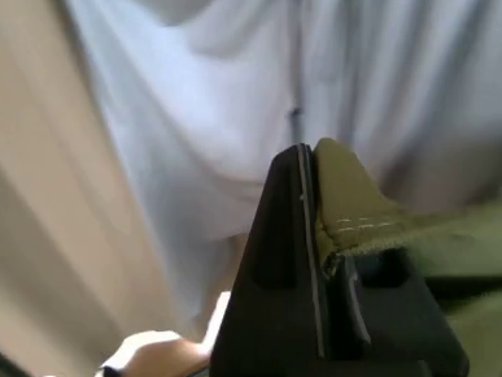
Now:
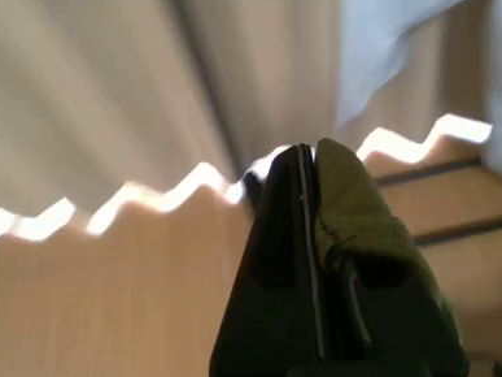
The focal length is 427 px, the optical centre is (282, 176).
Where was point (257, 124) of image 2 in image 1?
[100, 326]
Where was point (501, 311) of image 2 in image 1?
out of view
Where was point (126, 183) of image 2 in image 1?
out of view
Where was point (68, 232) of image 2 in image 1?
out of view
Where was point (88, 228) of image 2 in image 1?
out of view
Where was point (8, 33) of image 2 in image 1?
out of view
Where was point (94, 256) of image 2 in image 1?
out of view
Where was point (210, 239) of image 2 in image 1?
out of view
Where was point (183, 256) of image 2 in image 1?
out of view
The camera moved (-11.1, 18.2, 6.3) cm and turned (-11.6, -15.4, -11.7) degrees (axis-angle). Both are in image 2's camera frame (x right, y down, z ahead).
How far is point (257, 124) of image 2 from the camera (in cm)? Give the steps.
Same point in image 1: (100, 326)
Lens distortion: small
With the camera's turn undone = (100, 326) rotated by (11.6, 15.4, 11.7) degrees = (214, 203)
Shift in y = 203 - 124 = 79 px
Pixels from centre = 203 - 176 = 27 px
Depth = (focal length × move down - pixels from centre × move ahead) / shift = (427 × 18.2 - 27 × 6.3) / 79 = (7771.4 - 170.1) / 79 = 7601.3 / 79 = 96.2 cm
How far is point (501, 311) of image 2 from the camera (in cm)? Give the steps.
Same point in image 1: out of view, so can't triangulate
Estimated depth ≈ 81.8 cm
